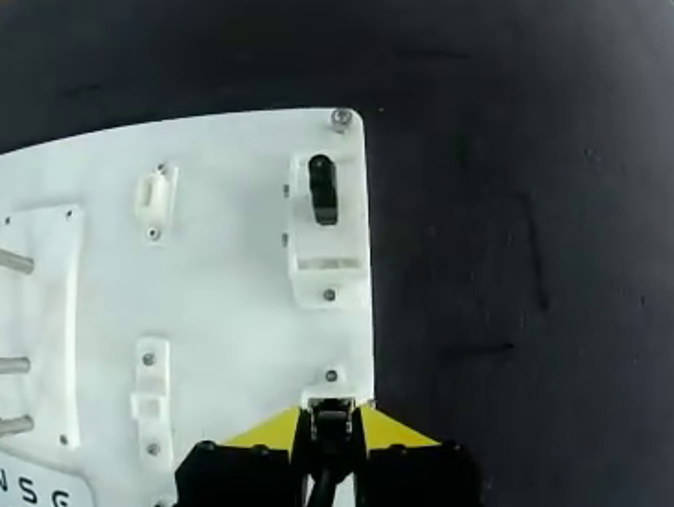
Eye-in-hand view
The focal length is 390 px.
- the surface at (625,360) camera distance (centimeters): 16.0
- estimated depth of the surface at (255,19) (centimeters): 20.3
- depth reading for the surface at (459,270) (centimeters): 17.0
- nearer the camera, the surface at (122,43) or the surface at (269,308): surface at (269,308)
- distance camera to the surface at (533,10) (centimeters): 21.2
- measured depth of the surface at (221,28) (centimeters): 20.2
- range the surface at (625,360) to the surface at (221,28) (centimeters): 29.8
